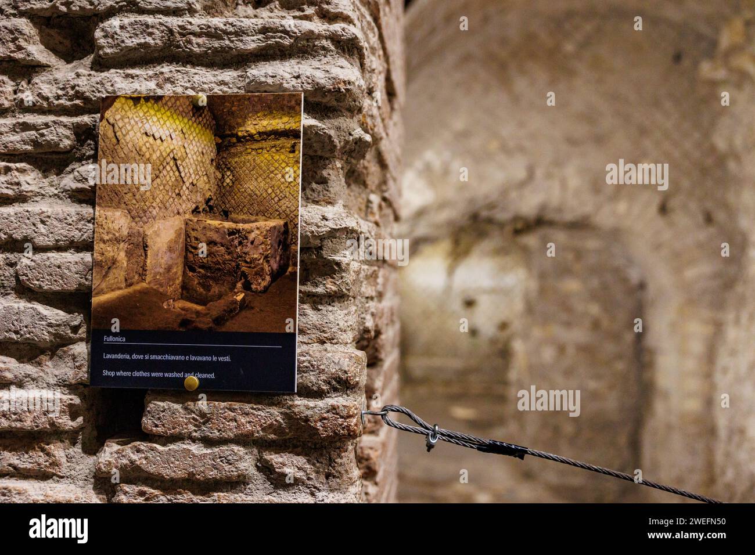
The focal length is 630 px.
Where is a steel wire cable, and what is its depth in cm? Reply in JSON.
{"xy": [510, 450], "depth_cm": 63.4}
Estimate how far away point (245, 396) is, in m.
0.627
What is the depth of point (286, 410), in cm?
62.1
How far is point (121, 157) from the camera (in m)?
0.637
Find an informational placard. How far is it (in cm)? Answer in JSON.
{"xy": [196, 242], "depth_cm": 62.7}
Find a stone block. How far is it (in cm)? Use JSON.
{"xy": [174, 461], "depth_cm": 61.8}
